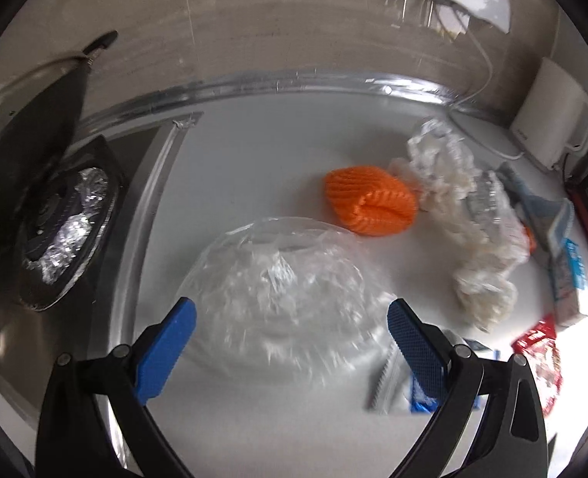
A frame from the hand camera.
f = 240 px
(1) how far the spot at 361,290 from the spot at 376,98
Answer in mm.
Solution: Around 343 millimeters
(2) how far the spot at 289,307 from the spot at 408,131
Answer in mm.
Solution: Around 290 millimeters
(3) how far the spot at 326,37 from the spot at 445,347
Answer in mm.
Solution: Around 398 millimeters
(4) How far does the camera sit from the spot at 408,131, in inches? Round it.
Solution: Around 11 inches
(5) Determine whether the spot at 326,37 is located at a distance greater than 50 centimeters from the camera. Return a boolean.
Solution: False
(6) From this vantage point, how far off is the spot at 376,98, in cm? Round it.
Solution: Around 33 centimeters
